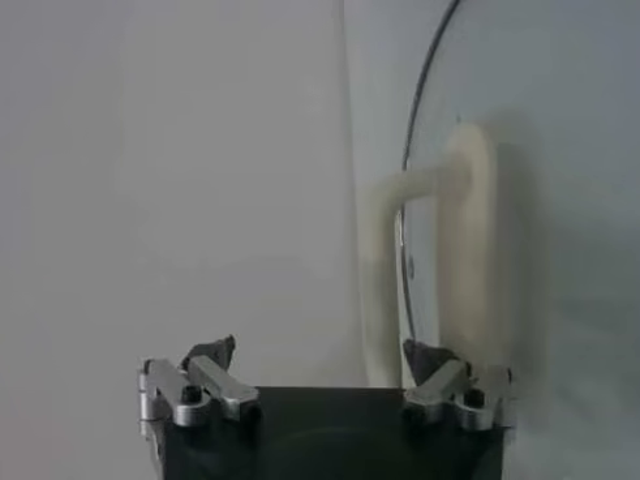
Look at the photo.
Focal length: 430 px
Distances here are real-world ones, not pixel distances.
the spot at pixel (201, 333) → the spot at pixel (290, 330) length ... 10 cm
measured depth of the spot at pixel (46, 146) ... 45 cm
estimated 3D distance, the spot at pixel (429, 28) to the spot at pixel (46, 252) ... 45 cm
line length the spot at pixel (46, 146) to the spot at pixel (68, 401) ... 30 cm
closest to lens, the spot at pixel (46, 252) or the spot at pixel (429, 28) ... the spot at pixel (429, 28)
